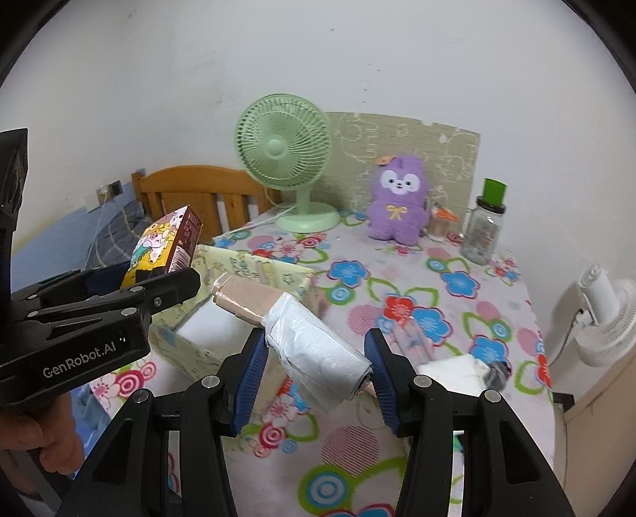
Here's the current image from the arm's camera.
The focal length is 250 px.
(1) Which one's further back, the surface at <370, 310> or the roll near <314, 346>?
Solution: The surface at <370, 310>, it's more distant.
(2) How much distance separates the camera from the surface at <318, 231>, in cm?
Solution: Close to 58.4 centimetres.
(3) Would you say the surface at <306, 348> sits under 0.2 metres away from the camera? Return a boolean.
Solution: true
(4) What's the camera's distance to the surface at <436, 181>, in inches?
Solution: It's 21.4 inches away.
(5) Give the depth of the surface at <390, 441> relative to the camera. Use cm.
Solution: I'd estimate 20.1 centimetres.
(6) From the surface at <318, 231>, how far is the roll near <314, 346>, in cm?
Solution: My estimate is 49.8 centimetres.
